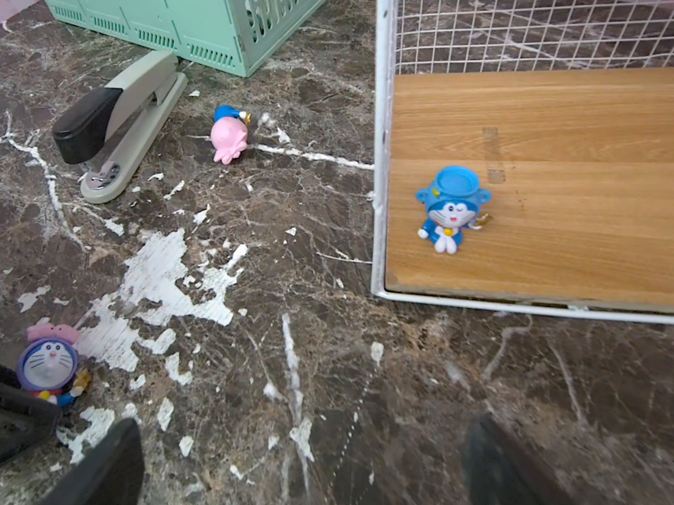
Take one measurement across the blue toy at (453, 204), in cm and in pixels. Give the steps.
Actual size ≈ 4.7 cm
Edge pixels: (421, 237), (479, 180)
Size in the image = √((479 - 421)² + (237 - 180)²) = 81 px
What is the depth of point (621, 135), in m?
0.28
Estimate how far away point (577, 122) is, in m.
0.29
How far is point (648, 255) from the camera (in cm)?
22.5
